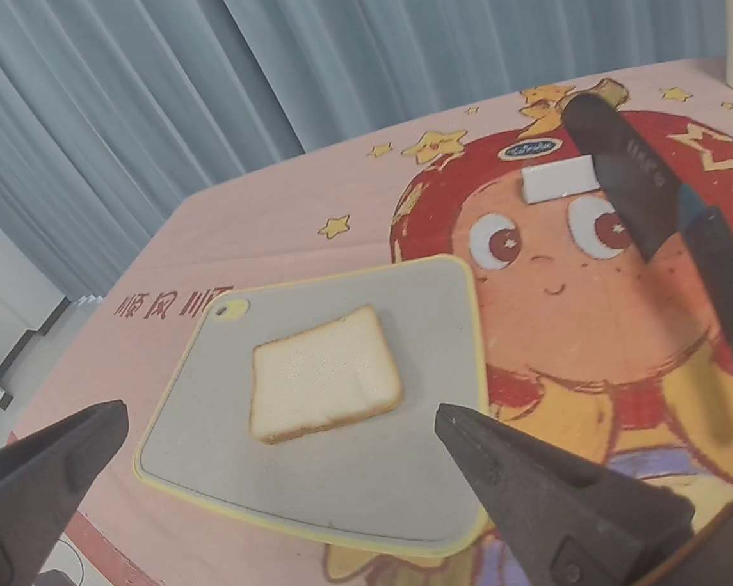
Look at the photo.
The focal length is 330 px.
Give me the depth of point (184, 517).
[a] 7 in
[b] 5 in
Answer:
a
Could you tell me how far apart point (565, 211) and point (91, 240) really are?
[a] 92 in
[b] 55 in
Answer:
a
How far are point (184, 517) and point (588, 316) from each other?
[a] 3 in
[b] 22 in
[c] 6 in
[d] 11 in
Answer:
d
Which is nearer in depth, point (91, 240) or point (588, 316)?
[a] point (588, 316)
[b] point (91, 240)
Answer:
a
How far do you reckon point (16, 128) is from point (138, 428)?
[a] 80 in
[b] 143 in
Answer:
a
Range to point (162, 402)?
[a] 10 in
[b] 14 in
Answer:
a
